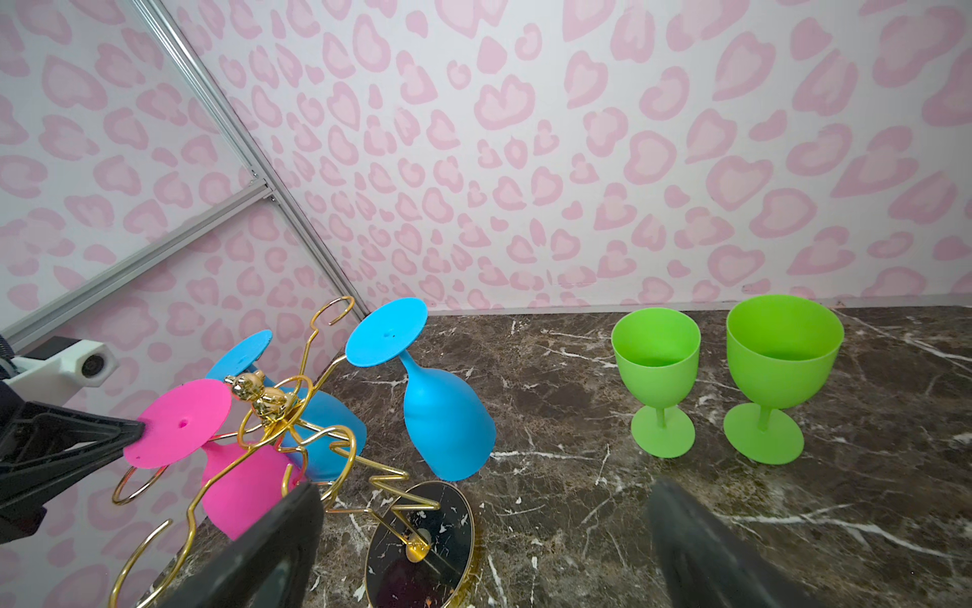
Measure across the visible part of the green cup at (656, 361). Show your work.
Physical size: about 18.5 cm
Edge pixels: (656, 308), (656, 456)
Size in the image = 456 - 308 = 148 px
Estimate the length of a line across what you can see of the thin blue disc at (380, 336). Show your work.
Physical size: about 7.6 cm
Edge pixels: (350, 362), (423, 301)
Size in the image = sqrt((423 - 350)^2 + (362 - 301)^2) = 95 px
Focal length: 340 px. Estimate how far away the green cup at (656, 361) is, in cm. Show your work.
Depth = focal length * physical size / size in the image = 340 * 18.5 / 148 = 42.5 cm
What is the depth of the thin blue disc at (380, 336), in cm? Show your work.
Depth = focal length * physical size / size in the image = 340 * 7.6 / 95 = 27.2 cm
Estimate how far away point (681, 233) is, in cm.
54.3
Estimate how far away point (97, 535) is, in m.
0.57
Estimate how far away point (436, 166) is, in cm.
63.8
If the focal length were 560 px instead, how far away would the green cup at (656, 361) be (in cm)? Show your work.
Depth = focal length * physical size / size in the image = 560 * 18.5 / 148 = 70.0 cm
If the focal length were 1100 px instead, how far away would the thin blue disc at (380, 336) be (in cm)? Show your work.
Depth = focal length * physical size / size in the image = 1100 * 7.6 / 95 = 88.0 cm
